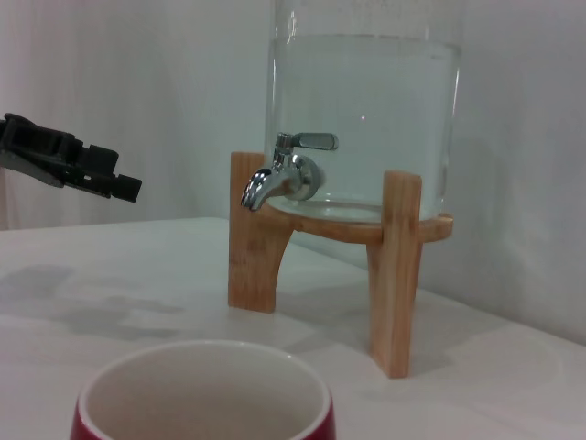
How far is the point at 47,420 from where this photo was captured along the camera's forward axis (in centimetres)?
32.9

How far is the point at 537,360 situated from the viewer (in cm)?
45.2

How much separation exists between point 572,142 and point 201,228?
1.797ft

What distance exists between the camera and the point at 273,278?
1.667ft

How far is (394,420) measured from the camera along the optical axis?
35.0 centimetres

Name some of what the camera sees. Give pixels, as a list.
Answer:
- red cup (202, 390)

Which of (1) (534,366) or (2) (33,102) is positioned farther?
(2) (33,102)

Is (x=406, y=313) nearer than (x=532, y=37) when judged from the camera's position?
Yes

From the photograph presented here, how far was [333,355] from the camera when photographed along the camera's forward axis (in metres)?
0.437

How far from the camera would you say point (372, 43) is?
39.1 cm

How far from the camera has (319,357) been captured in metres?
0.434

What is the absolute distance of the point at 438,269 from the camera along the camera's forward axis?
0.603m

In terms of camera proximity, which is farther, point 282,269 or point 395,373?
point 282,269

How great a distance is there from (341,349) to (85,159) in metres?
0.245

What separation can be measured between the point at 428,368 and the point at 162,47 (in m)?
0.786

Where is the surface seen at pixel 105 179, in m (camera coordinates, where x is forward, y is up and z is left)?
(0.418, 0.033, 0.145)

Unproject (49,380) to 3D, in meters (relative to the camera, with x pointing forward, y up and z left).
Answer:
(0.374, -0.106, 0.167)

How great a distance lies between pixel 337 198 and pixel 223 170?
51.2 centimetres
